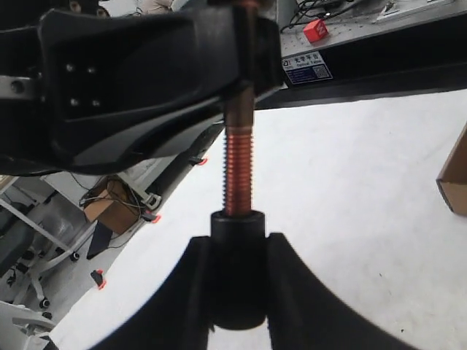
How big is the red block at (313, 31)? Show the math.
Real span ≈ 4.1 cm
Edge pixels: (306, 35), (325, 26)
Span in pixels = √((325 - 306)² + (35 - 26)²) = 21 px
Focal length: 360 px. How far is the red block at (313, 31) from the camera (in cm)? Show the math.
Distance = focal length · real span / span in pixels = 360 · 4.1 / 21 = 70.3 cm
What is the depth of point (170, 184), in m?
2.21
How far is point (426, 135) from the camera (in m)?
0.46
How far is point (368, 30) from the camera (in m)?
0.62
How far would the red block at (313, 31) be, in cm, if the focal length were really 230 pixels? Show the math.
Distance = focal length · real span / span in pixels = 230 · 4.1 / 21 = 44.9 cm
